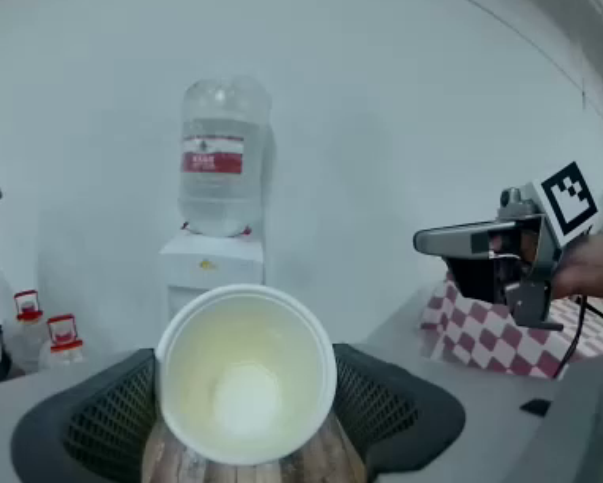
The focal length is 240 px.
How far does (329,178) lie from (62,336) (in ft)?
3.64

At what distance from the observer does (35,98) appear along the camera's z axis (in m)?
0.51

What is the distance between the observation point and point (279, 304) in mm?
98

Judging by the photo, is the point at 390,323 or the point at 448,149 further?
the point at 390,323

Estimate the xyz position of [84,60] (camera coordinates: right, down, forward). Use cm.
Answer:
(-81.0, -73.5, 55.0)

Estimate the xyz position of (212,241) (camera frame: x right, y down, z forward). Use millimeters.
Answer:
(-257, 1, 662)

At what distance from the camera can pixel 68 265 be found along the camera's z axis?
714 millimetres

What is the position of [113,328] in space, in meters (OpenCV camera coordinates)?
(-0.825, 0.411, 0.827)

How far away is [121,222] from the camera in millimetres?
745

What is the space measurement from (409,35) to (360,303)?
1.21 metres

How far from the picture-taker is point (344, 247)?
99.5 centimetres

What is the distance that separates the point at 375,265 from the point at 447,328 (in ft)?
1.52

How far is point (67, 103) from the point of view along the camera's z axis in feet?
1.88

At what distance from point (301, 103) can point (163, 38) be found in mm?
591

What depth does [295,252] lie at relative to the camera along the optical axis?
0.95 m

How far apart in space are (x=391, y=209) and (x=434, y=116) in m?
0.47

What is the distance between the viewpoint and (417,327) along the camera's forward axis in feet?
3.97

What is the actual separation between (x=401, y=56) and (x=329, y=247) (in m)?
0.87

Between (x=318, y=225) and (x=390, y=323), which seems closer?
(x=318, y=225)

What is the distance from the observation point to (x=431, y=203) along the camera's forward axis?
1.05 m

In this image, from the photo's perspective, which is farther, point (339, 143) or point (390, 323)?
point (390, 323)
